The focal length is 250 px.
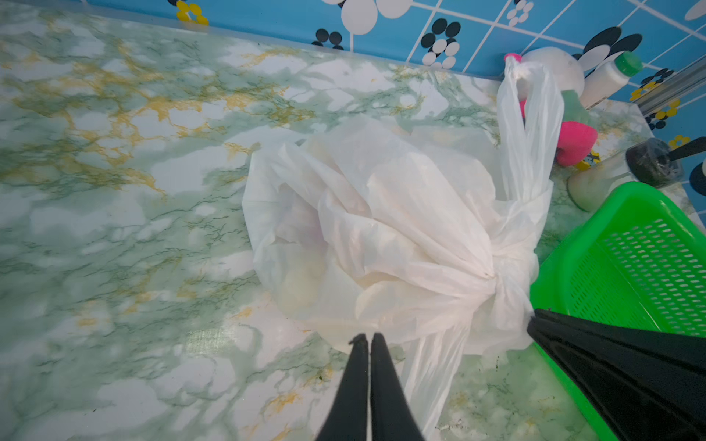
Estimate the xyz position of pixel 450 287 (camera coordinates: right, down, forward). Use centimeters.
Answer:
(4.6, 4.4, 13.9)

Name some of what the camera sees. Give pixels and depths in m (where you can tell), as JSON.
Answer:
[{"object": "fruit", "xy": [302, 284]}, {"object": "green basket", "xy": [630, 259], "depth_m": 0.358}]

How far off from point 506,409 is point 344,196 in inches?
11.44

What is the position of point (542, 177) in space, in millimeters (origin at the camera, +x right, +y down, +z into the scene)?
(116, -16, 165)

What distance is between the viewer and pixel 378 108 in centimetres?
36.5

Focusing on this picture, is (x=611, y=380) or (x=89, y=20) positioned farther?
(x=89, y=20)

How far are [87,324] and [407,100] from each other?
1.385 ft

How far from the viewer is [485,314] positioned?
0.153 metres

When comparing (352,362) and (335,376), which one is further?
(335,376)

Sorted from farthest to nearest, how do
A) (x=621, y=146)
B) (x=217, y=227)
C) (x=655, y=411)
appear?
(x=621, y=146), (x=217, y=227), (x=655, y=411)

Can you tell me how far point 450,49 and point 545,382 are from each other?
1.568 feet

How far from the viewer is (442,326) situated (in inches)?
5.84

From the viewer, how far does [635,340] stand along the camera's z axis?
0.117 m

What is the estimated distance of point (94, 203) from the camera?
0.235m

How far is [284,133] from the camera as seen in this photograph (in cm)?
31.1

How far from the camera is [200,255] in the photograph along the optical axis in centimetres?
24.3

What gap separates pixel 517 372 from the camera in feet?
0.938

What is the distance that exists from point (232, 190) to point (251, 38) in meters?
0.225
